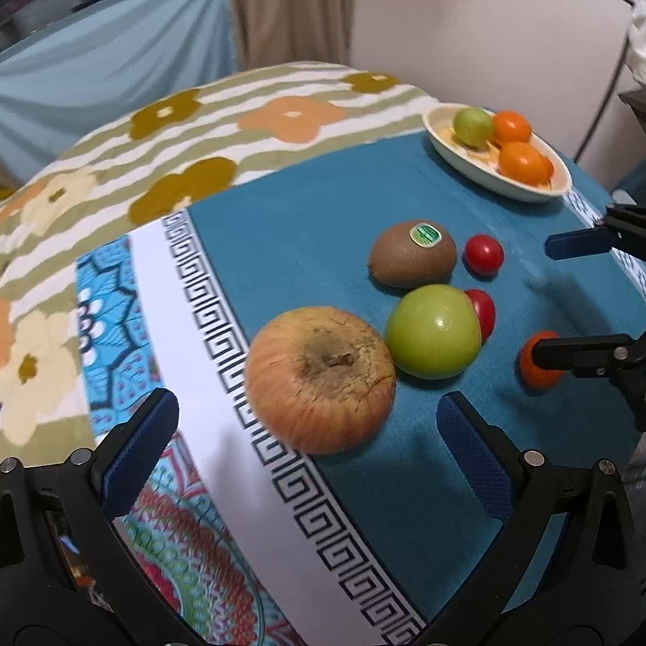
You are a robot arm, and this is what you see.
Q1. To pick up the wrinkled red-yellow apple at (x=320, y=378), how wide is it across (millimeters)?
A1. 66 millimeters

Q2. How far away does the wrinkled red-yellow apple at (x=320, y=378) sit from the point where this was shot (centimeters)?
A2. 11.8 centimeters

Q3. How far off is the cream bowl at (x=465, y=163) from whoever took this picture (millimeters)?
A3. 247 millimeters

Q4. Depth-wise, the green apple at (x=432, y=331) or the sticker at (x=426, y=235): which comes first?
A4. the green apple

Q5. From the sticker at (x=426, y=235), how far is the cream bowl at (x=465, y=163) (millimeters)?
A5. 133 millimeters

